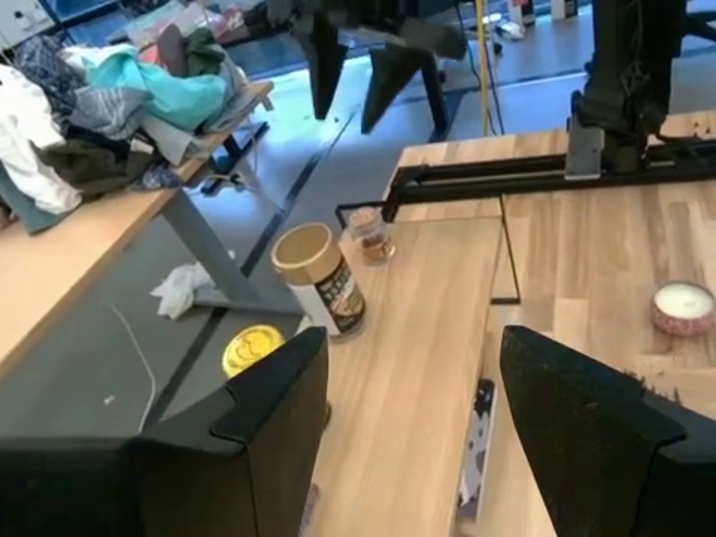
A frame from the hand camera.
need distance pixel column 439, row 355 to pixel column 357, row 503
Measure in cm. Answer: ~14.2 centimetres
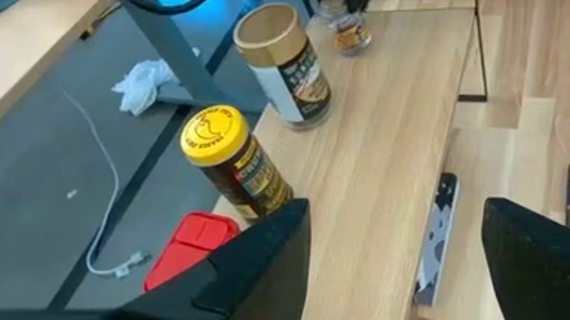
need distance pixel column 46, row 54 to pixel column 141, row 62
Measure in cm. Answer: ~119.5 centimetres
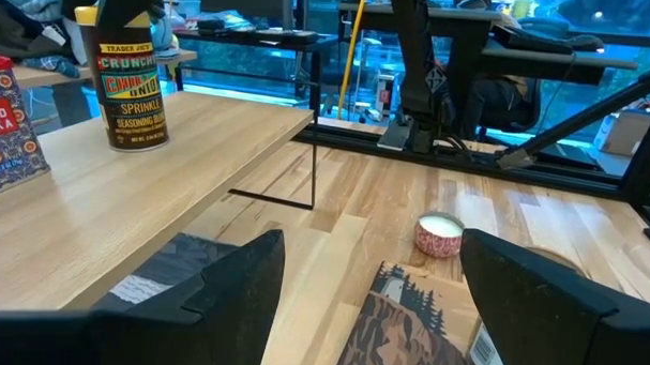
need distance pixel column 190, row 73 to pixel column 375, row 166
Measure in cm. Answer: ~319.7 centimetres
